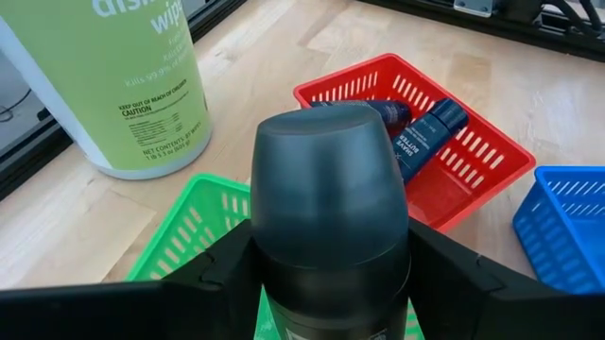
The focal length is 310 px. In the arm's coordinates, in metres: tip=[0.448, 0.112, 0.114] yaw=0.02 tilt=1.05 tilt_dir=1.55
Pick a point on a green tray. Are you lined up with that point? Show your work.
Green tray: pixel (184, 235)
Where the gripper would land if lowered straight down: (333, 226)
Error right in the picture ≈ -0.079 m
Error up in the picture ≈ 0.036 m (as if seen from straight overhead; perspective puts the point's pixel below the landing spot)
Picture right, in the arm's axes = (cos(yaw), sin(yaw)) = (cos(0.02), sin(0.02)) = (1.000, 0.020)
Picture up, in the arm's axes = (-sin(yaw), cos(yaw)) = (-0.020, 1.000)
Move = error right * picture right + error up * picture up = -0.079 * (1.000, 0.020) + 0.036 * (-0.020, 1.000) = (-0.080, 0.034) m
New position = tip + move = (0.448, 0.112) + (-0.080, 0.034) = (0.368, 0.146) m
Length of the move = sqrt((-0.080)^2 + 0.034^2) = 0.087 m
Lined up (within 0.02 m)? 0.087 >= 0.02, so no
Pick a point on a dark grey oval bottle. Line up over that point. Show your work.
Dark grey oval bottle: pixel (329, 170)
Where the gripper would land if lowered straight down: (333, 226)
Error right in the picture ≈ -0.007 m
Error up in the picture ≈ -0.009 m (as if seen from straight overhead; perspective puts the point's pixel above the landing spot)
Picture right, in the arm's axes = (cos(yaw), sin(yaw)) = (cos(0.02), sin(0.02)) = (1.000, 0.020)
Picture up, in the arm's axes = (-sin(yaw), cos(yaw)) = (-0.020, 1.000)
Move = error right * picture right + error up * picture up = -0.007 * (1.000, 0.020) + (-0.009) * (-0.020, 1.000) = (-0.007, -0.009) m
New position = tip + move = (0.448, 0.112) + (-0.007, -0.009) = (0.441, 0.103) m
Length of the move = sqrt((-0.007)^2 + (-0.009)^2) = 0.011 m
Lined up before the move (within 0.02 m)? 0.011 < 0.02, so yes
